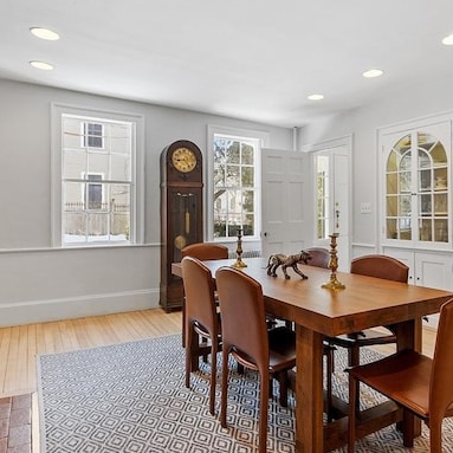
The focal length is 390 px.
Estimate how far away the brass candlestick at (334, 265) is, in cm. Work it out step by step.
Opposite edges: (338, 233), (329, 290)
Real size ≈ 31.3 cm
Apparent size = √((338 − 329)² + (290 − 233)²) = 58 px
Depth = focal length × real size ÷ apparent size = 390 × 31.3 ÷ 58 = 210.5 cm
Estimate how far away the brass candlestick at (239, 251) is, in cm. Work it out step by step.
Opposite edges: (238, 229), (244, 268)
Real size ≈ 29.8 cm
Apparent size = √((244 − 238)² + (268 − 229)²) = 39 px
Depth = focal length × real size ÷ apparent size = 390 × 29.8 ÷ 39 = 298.0 cm
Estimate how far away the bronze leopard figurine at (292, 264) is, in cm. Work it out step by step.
Opposite edges: (268, 259), (310, 259)
Real size ≈ 27.0 cm
Apparent size = 310 − 268 = 42 px
Depth = focal length × real size ÷ apparent size = 390 × 27.0 ÷ 42 = 250.7 cm
